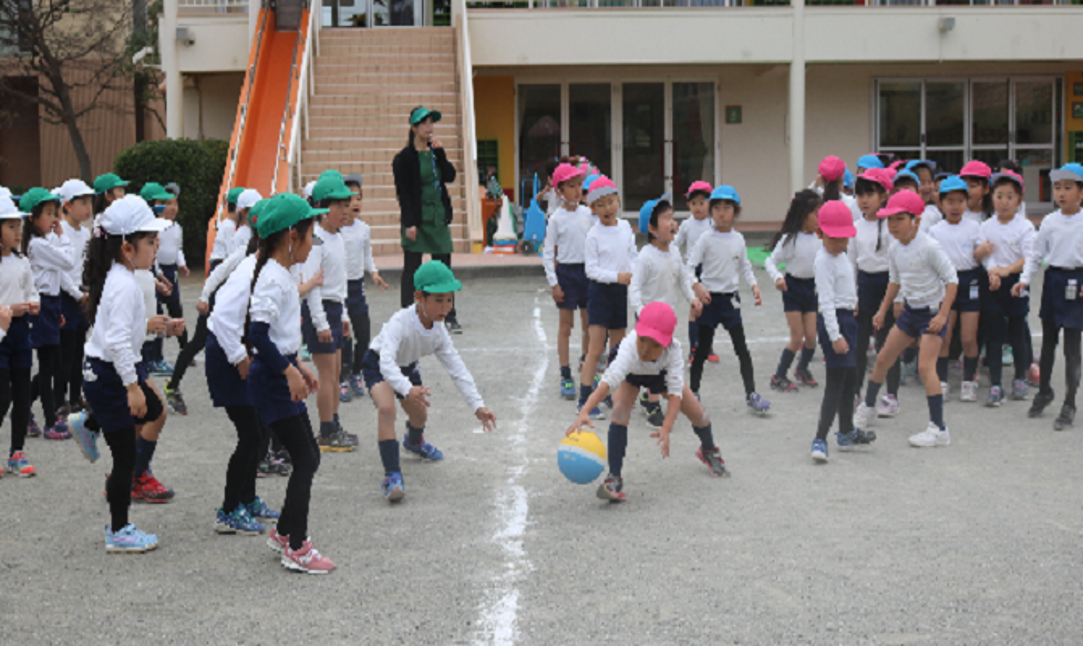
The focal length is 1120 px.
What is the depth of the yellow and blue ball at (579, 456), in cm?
609.0
